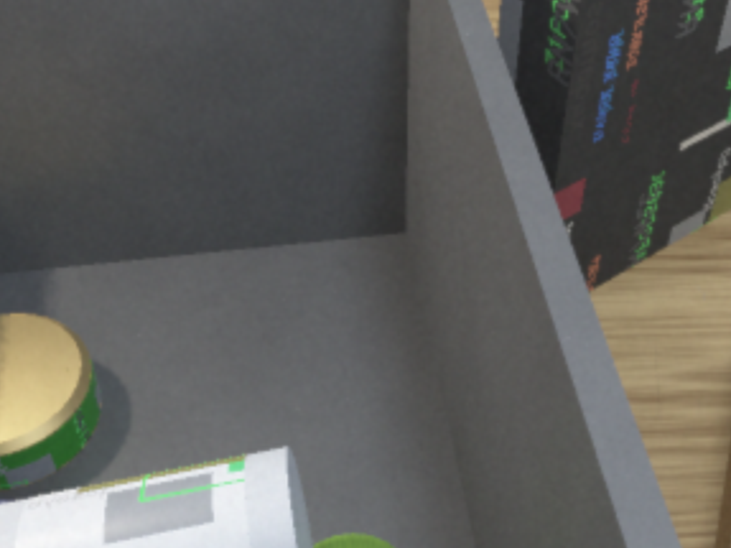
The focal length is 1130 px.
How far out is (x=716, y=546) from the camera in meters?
0.506

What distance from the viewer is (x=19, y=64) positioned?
544 millimetres

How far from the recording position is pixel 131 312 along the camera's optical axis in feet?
2.031

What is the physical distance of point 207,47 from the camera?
0.549m

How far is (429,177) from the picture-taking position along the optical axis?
21.26 inches

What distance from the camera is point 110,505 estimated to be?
1.319 ft

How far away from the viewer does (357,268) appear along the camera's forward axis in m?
0.639

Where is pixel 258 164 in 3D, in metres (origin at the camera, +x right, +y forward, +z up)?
(-0.056, 0.606, 0.058)

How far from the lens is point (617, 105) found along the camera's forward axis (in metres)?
0.527

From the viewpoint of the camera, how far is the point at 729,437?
0.558 meters

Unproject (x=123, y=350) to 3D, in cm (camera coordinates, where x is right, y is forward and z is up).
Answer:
(-12.4, 60.1, -3.9)
